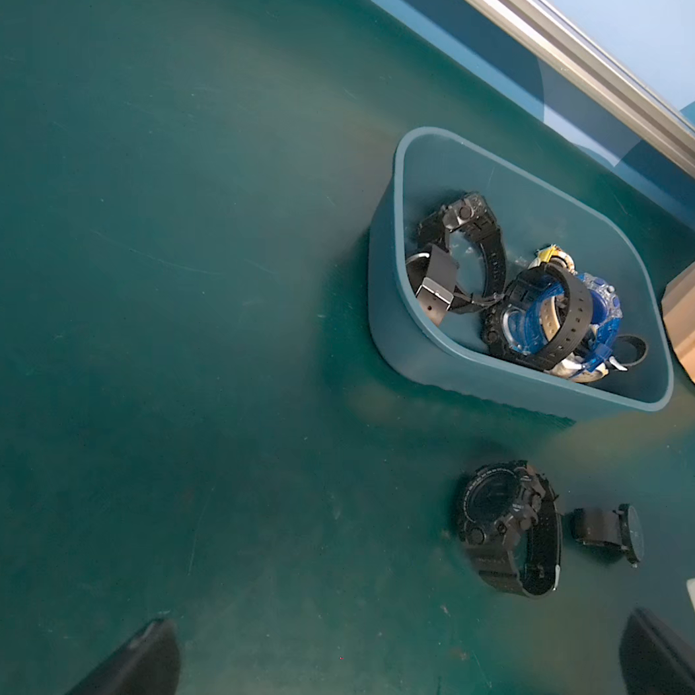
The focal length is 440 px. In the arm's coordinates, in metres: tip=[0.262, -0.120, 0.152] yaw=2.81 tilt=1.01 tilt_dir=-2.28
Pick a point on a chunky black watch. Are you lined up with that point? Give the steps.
Chunky black watch: at (505, 507)
Where the gripper would land if lowered vertically: (246, 593)
Gap right in the image ≈ 0.123 m
Gap up in the image ≈ 0.038 m
Image right, in the arm's axes = (cos(yaw), sin(yaw)) = (cos(2.81), sin(2.81)) = (-0.946, 0.326)
Image up, in the arm's axes = (-sin(yaw), cos(yaw)) = (-0.326, -0.946)
Move = gap right * image right + gap up * image up = 0.123 * (-0.946, 0.326) + 0.038 * (-0.326, -0.946) = (-0.129, 0.004) m
Target = tip + move = (0.262, -0.120) + (-0.129, 0.004) = (0.133, -0.116) m
Length of the move = sqrt((-0.129)^2 + 0.004^2) = 0.129 m
Lined up (within 0.02 m)? 0.129 >= 0.02, so no
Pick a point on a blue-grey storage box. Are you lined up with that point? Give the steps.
Blue-grey storage box: at (443, 166)
Where the gripper would land if lowered vertically: (246, 593)
Gap right in the image ≈ 0.084 m
Gap up in the image ≈ 0.246 m
Image right, in the arm's axes = (cos(yaw), sin(yaw)) = (cos(2.81), sin(2.81)) = (-0.946, 0.326)
Image up, in the arm's axes = (-sin(yaw), cos(yaw)) = (-0.326, -0.946)
Move = gap right * image right + gap up * image up = 0.084 * (-0.946, 0.326) + 0.246 * (-0.326, -0.946) = (-0.160, -0.205) m
Target = tip + move = (0.262, -0.120) + (-0.160, -0.205) = (0.102, -0.325) m
Length of the move = sqrt((-0.160)^2 + (-0.205)^2) = 0.260 m
Lined up (within 0.02 m)? 0.260 >= 0.02, so no
